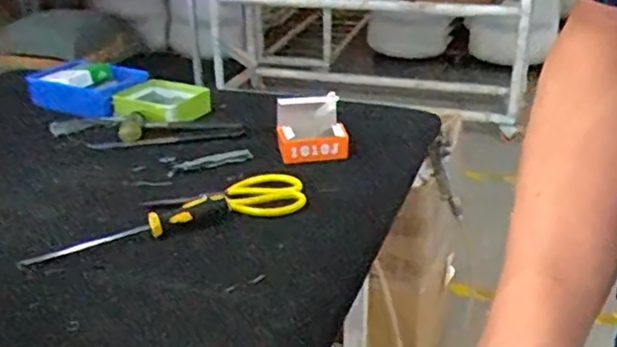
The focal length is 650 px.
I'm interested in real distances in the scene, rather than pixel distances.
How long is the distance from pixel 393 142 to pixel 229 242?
1.029 ft

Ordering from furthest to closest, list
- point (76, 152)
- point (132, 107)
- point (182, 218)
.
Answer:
1. point (132, 107)
2. point (76, 152)
3. point (182, 218)

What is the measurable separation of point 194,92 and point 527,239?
92.6 centimetres

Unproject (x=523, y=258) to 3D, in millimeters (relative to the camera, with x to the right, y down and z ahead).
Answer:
(115, 46, 349)

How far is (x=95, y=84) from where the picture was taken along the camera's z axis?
122.0 cm

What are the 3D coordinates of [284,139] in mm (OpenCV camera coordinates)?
(-37, -52, 1007)

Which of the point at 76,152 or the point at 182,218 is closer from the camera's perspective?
the point at 182,218

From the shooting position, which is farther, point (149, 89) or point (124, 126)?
point (149, 89)

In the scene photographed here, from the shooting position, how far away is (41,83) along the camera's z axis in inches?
47.29

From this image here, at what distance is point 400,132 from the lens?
39.95 inches

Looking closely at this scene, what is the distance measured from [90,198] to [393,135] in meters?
0.458

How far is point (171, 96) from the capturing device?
1.263m

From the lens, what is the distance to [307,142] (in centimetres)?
98.3

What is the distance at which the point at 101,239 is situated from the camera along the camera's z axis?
0.789 meters

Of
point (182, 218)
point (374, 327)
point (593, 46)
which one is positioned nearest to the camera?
point (593, 46)

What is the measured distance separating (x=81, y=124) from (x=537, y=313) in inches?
38.88

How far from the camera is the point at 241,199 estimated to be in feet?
2.869

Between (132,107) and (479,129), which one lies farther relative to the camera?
(479,129)

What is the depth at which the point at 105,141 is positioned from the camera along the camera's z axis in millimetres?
1071

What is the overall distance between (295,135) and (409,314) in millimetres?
538

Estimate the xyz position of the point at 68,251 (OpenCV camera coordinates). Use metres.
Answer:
(-0.284, 0.093, 0.771)

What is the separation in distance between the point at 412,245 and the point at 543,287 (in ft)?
3.108

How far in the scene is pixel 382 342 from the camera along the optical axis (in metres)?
1.399
